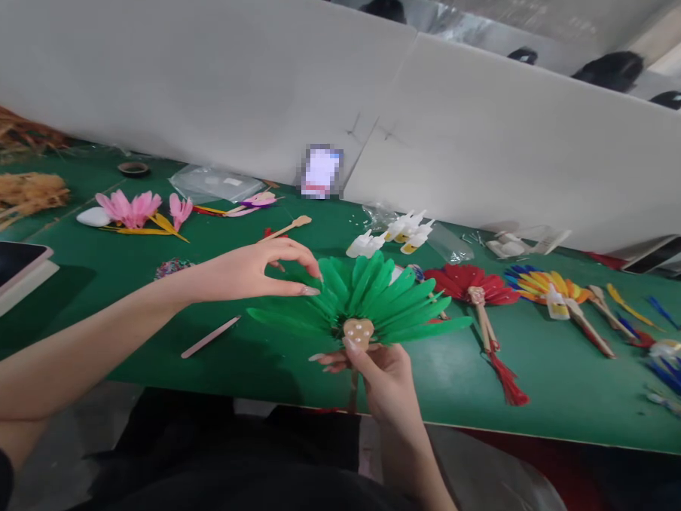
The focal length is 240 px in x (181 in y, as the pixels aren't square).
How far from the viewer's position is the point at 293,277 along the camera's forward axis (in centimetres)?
24.0

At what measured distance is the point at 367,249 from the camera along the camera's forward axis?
1.603 ft

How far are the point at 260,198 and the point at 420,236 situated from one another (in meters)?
0.396

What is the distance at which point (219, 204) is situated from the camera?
1.707ft

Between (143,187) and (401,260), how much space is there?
25.10 inches

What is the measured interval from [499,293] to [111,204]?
799 mm

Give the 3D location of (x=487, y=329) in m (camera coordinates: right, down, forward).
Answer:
(0.275, 0.186, 0.476)

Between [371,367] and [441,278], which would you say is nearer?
[371,367]

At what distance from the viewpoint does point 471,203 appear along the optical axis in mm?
656

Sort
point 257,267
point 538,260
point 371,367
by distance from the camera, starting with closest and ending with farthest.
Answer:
point 257,267 → point 371,367 → point 538,260

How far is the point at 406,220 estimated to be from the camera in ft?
1.816

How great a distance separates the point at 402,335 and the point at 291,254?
0.513ft

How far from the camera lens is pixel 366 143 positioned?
0.511 metres

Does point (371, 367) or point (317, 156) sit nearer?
point (371, 367)

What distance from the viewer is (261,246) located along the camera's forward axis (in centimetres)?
20.5

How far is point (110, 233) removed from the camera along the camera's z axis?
0.398 m

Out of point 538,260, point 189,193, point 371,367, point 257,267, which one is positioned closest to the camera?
point 257,267

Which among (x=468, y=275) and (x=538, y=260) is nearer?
(x=468, y=275)

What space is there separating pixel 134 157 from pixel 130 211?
0.875 feet

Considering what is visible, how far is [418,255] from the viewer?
0.601m

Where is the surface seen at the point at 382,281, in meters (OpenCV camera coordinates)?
(0.039, 0.033, 0.232)

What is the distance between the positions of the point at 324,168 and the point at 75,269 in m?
0.534

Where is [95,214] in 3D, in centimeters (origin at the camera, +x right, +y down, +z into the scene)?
(-44.5, -9.8, 39.7)
